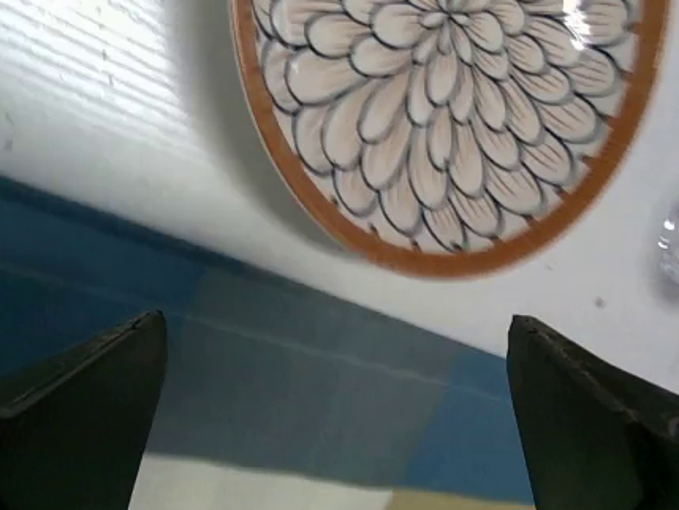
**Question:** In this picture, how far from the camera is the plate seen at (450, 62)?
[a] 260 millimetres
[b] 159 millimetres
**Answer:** a

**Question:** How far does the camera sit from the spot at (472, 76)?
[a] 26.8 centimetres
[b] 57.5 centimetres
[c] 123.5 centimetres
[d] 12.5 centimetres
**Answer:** a

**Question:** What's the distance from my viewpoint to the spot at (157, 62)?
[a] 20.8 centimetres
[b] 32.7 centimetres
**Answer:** a

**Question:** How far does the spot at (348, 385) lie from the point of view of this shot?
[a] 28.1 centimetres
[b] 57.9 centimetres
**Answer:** a

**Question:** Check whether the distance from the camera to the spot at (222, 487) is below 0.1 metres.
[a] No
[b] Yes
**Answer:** a

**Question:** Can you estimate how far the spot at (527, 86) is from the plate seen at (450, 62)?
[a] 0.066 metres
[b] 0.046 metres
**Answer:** b

